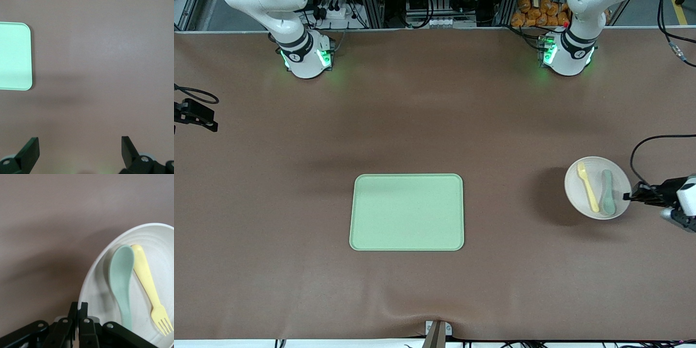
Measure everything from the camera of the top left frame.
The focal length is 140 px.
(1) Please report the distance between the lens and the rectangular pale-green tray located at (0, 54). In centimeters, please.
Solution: Looks like 56.9 cm.
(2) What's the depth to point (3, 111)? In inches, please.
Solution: Point (3, 111) sits about 24.5 in away.
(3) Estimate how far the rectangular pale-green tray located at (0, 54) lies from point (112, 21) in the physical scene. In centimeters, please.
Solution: That's roughly 46.3 cm.
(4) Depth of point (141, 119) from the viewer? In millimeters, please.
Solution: Point (141, 119) sits about 607 mm away.
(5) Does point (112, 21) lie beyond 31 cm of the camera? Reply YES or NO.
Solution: YES
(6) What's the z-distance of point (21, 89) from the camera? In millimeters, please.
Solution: About 597 mm from the camera.
